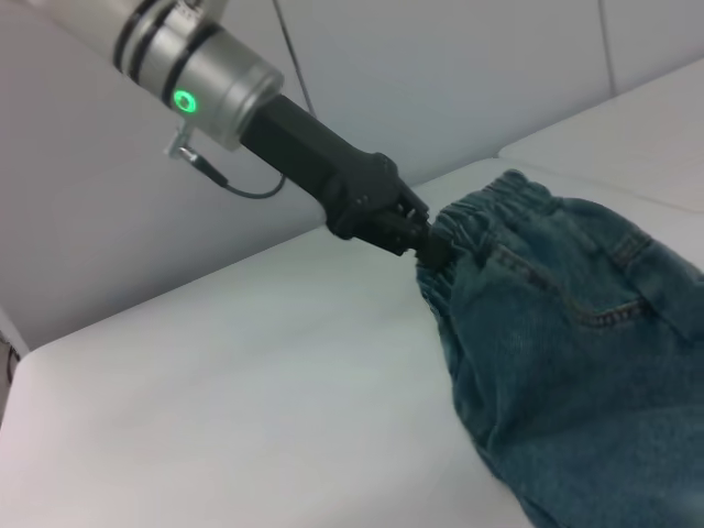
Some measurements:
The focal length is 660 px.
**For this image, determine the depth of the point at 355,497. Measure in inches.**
14.8 inches

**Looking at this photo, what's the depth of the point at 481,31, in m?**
0.801 meters

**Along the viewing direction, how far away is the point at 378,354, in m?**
0.506 meters

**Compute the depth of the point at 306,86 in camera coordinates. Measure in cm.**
75.4 centimeters

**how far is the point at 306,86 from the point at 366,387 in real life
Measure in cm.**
41.0 centimeters

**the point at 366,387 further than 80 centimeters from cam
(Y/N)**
N

